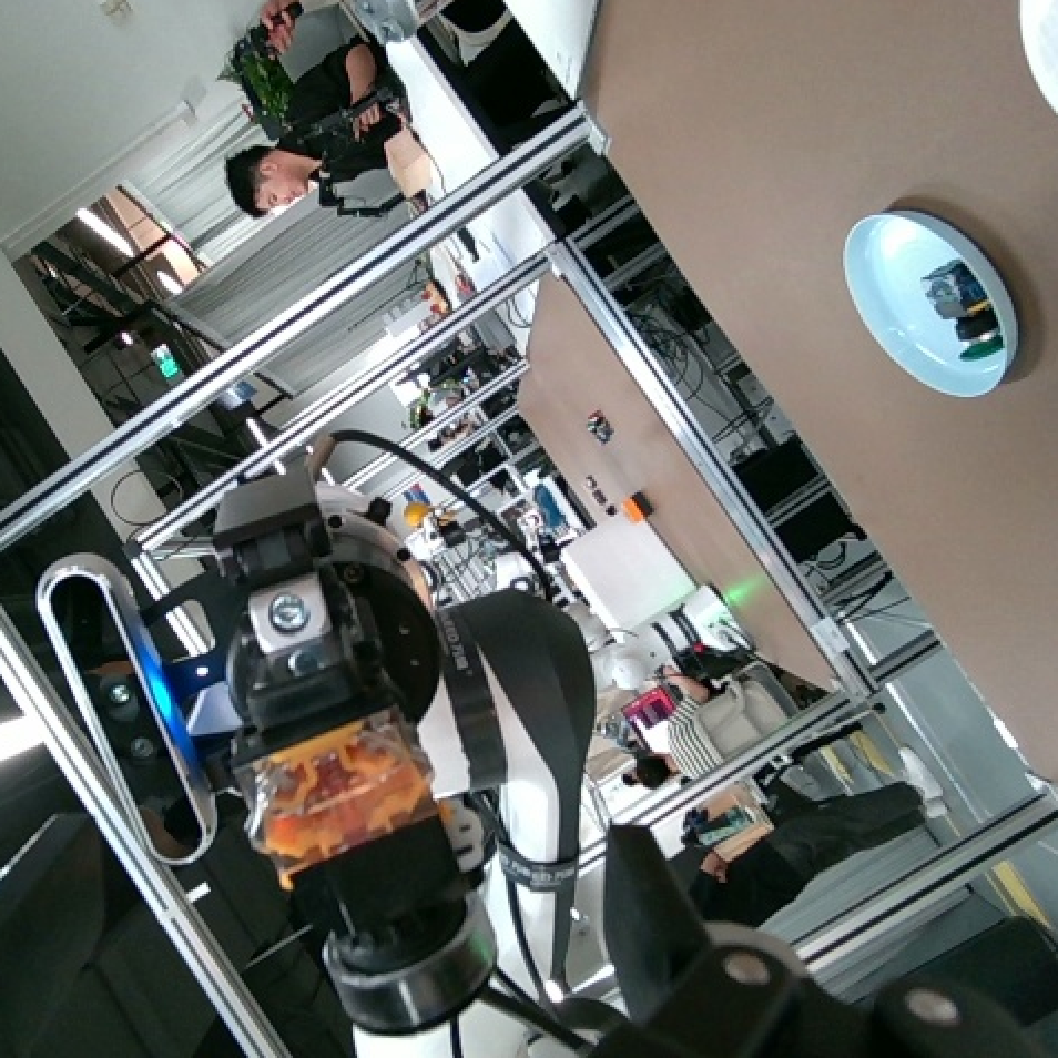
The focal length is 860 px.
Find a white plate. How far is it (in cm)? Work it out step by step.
Position in the image: (894, 249)
Edges: (864, 220), (1000, 379)
Apparent size = √((1000 - 864)² + (379 - 220)²) = 209 px
Physical size ≈ 17.8 cm
Distance = focal length · physical size / apparent size = 860 · 17.8 / 209 = 73.2 cm
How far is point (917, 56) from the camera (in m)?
0.60
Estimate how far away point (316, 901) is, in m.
0.16
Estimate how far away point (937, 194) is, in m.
0.67
